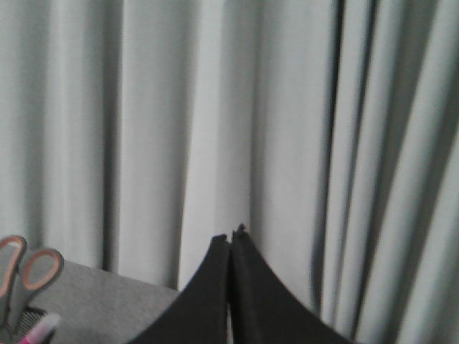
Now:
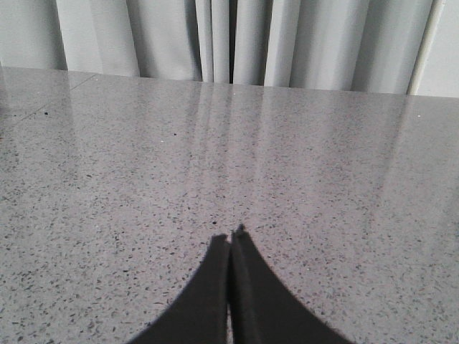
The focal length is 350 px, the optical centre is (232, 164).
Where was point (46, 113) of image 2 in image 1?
out of view
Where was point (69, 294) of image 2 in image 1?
out of view
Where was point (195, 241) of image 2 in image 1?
out of view
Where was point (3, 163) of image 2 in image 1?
out of view
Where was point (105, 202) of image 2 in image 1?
out of view
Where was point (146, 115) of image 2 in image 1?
out of view
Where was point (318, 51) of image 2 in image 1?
out of view
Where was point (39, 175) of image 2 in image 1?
out of view
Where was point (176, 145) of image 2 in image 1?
out of view
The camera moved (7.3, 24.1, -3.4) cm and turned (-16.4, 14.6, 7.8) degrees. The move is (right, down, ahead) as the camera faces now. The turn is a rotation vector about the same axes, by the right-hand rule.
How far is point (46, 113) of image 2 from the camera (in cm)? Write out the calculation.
Same point in image 1: out of view, so can't triangulate
Estimated depth ≈ 44.1 cm
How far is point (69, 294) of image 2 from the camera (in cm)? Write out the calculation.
Same point in image 1: out of view, so can't triangulate
Estimated depth ≈ 19.5 cm
